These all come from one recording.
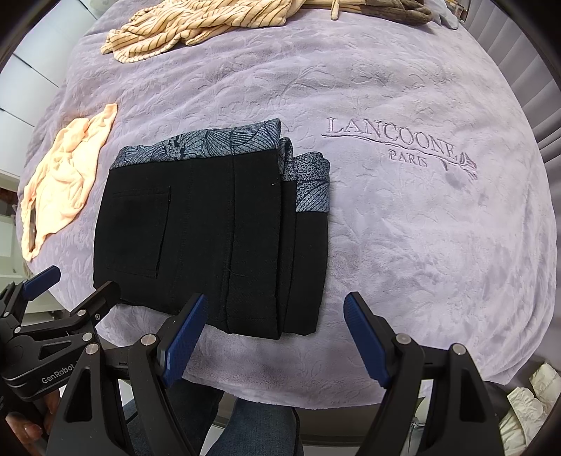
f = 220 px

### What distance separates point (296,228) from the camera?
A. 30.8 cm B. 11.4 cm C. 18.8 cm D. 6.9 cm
C. 18.8 cm

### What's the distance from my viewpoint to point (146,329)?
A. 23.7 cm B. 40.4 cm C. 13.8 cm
A. 23.7 cm

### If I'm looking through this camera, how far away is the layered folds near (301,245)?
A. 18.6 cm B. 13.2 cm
A. 18.6 cm

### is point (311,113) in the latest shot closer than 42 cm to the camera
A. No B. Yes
B. Yes

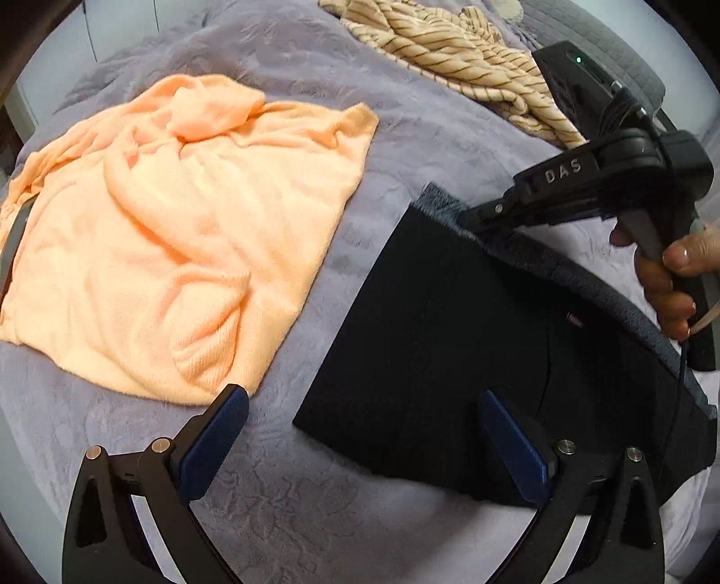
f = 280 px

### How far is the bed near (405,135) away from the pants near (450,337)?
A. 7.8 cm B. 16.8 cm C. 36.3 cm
B. 16.8 cm

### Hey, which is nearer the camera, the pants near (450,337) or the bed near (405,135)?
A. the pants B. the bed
A. the pants

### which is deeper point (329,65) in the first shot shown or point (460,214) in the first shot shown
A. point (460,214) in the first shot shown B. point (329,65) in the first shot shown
B. point (329,65) in the first shot shown

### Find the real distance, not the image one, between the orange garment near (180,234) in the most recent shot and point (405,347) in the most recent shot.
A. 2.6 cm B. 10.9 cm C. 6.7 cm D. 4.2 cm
B. 10.9 cm

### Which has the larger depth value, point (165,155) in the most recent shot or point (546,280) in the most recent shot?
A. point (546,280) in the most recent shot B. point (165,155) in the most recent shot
A. point (546,280) in the most recent shot

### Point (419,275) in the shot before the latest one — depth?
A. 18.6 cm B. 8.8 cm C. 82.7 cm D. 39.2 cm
A. 18.6 cm

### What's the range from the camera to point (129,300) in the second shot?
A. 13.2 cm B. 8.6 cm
B. 8.6 cm

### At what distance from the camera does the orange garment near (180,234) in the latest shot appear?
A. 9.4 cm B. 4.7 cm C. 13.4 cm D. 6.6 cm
A. 9.4 cm

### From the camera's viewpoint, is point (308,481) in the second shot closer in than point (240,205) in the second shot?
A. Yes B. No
A. Yes

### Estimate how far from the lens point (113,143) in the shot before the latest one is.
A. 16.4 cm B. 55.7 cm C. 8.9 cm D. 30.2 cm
D. 30.2 cm

